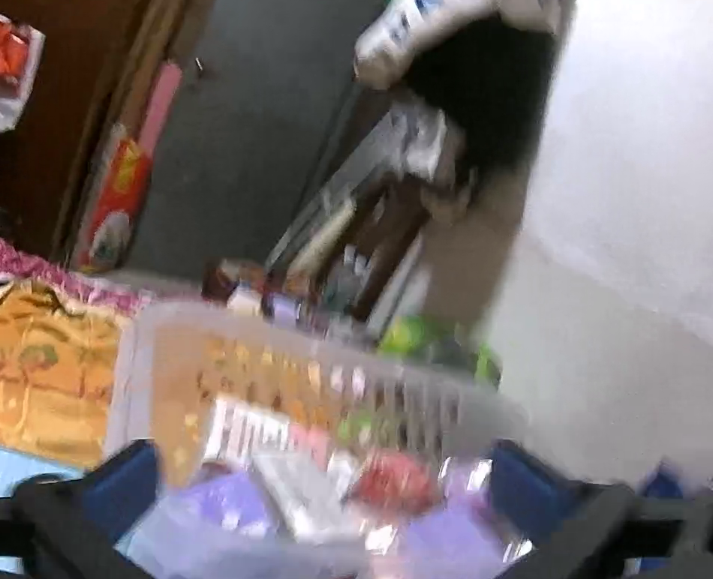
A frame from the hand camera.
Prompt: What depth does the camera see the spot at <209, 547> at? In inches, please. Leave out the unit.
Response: 6.3

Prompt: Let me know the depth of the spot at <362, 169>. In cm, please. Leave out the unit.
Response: 191.8

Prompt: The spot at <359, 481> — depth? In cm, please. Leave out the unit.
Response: 29.9

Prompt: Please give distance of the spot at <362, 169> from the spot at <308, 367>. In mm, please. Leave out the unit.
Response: 1628

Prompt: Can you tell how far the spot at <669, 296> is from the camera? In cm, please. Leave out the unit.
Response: 87.9

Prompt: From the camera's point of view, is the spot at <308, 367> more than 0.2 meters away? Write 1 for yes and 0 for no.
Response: 1

